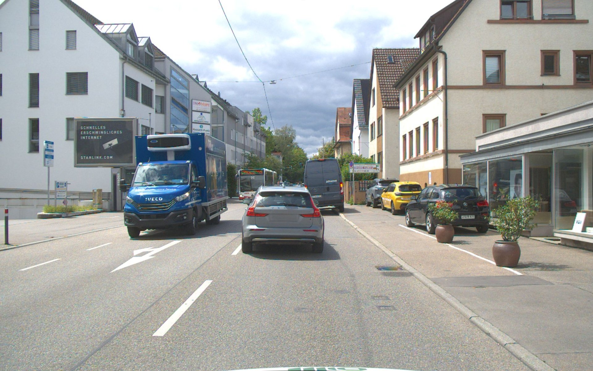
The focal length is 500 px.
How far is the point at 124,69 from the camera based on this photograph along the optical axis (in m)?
37.3

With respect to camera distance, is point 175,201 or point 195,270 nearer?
point 195,270

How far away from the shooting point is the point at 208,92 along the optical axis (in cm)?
4895

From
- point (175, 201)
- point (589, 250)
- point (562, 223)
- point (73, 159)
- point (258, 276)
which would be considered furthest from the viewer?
point (73, 159)

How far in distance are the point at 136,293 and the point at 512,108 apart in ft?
69.2

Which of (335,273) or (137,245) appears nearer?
(335,273)

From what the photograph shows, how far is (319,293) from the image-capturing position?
280 inches

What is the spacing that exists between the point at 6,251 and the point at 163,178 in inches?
217

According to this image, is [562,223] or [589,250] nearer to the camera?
[589,250]

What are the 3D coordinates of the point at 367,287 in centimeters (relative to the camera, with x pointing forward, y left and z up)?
(754, -100, -152)

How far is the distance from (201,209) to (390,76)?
1144 inches

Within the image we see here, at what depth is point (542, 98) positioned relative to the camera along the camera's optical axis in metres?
23.5

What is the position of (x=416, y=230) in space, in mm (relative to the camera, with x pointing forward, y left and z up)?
(16170, -3723, -1484)

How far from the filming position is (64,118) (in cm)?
3709

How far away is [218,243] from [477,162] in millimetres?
9459

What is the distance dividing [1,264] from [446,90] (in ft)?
63.5

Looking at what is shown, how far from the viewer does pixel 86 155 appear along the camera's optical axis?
30161 millimetres

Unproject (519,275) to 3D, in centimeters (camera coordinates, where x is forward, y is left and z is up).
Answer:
(820, -359, -146)

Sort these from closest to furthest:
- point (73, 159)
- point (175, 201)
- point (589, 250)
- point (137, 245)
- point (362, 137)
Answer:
point (589, 250) → point (137, 245) → point (175, 201) → point (73, 159) → point (362, 137)

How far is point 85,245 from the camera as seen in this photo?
43.9 feet

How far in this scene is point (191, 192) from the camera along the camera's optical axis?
607 inches

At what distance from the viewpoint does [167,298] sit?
22.1ft

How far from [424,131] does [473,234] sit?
1335 centimetres
